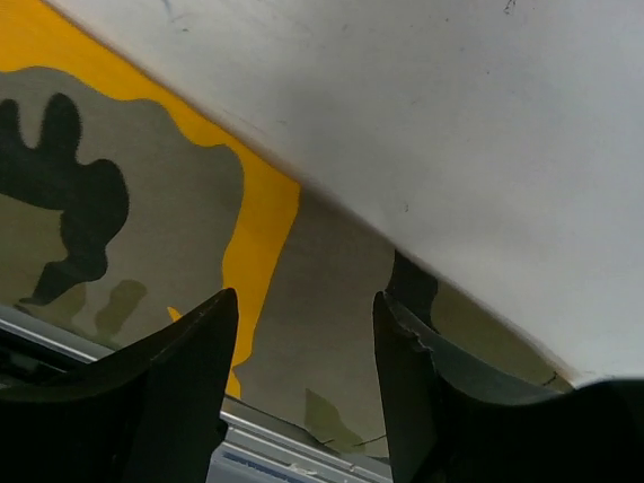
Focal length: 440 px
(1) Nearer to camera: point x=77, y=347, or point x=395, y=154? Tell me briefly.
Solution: Looks like point x=395, y=154.
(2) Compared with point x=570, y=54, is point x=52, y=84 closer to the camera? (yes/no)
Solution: no
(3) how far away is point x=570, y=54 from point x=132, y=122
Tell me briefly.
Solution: Roughly 132 millimetres.
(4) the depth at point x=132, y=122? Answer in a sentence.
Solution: It's about 148 millimetres away.
